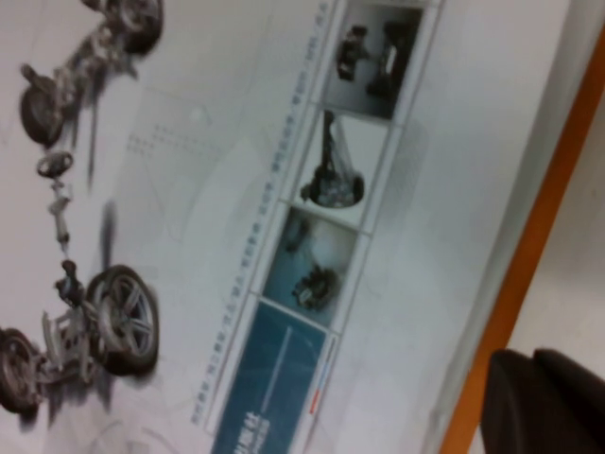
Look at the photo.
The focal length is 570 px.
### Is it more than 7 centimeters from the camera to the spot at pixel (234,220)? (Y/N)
Y

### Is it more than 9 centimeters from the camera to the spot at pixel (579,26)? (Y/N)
Y

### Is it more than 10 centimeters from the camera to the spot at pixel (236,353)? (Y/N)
Y

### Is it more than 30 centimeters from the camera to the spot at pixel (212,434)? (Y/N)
N

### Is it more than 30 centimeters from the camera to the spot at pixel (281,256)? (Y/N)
N

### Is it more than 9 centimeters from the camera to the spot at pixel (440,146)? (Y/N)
Y

